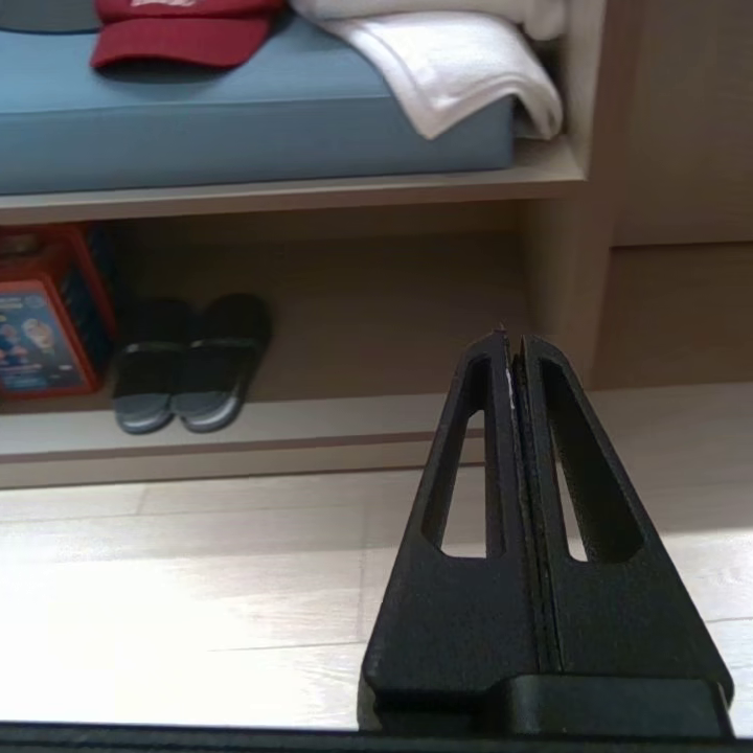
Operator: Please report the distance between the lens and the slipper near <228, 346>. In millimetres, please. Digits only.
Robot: 992
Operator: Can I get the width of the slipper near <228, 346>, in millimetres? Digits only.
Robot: 103
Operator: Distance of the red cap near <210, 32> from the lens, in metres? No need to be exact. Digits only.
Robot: 0.66
